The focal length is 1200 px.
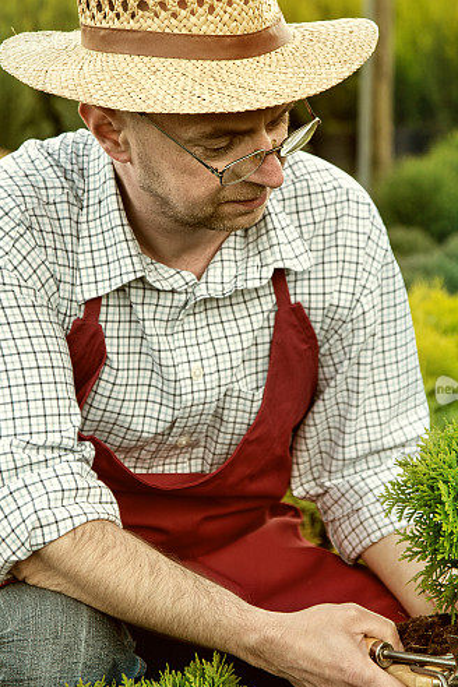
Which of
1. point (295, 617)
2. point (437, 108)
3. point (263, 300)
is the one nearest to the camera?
point (295, 617)

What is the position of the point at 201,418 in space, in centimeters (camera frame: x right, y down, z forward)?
(-5, 15, 234)

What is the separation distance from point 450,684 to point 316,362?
0.81m

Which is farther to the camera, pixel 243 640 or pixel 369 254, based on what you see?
pixel 369 254

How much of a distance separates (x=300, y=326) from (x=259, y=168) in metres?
0.42

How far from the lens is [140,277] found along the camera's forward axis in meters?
2.24

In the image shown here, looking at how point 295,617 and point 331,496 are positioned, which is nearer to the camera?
point 295,617

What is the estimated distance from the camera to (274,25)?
218cm

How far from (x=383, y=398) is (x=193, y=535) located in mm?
472

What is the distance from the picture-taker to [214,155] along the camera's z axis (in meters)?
2.08

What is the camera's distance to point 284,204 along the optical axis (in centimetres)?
242

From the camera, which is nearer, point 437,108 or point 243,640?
point 243,640

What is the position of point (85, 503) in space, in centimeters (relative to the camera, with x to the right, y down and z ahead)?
(-24, 27, 201)

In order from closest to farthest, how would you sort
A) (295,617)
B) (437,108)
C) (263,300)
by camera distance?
(295,617) < (263,300) < (437,108)

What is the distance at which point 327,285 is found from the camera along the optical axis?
2.37 meters

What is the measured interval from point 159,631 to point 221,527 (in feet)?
1.46

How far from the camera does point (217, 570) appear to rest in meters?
2.44

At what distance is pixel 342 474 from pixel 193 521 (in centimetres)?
32

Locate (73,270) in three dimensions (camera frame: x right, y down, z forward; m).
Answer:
(-0.29, -0.14, 2.26)

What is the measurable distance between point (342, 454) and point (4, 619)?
30.2 inches

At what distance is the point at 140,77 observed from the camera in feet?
6.62

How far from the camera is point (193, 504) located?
239cm

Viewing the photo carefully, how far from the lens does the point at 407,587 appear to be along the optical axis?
2273 mm
